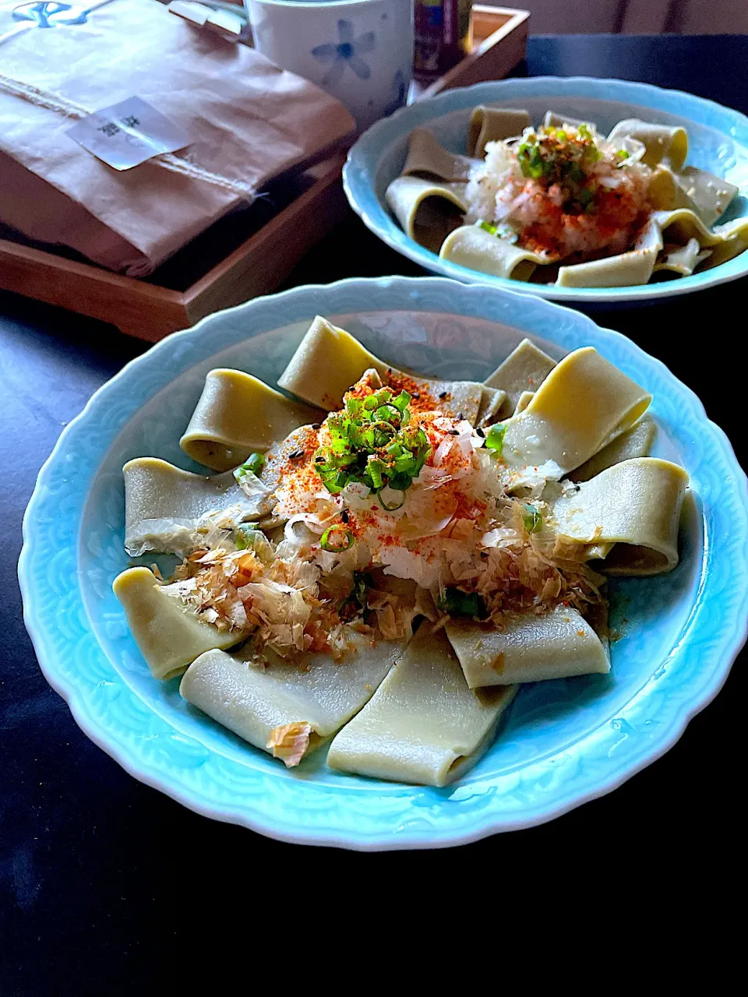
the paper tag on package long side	0.057 metres.
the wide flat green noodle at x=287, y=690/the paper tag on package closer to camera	The wide flat green noodle.
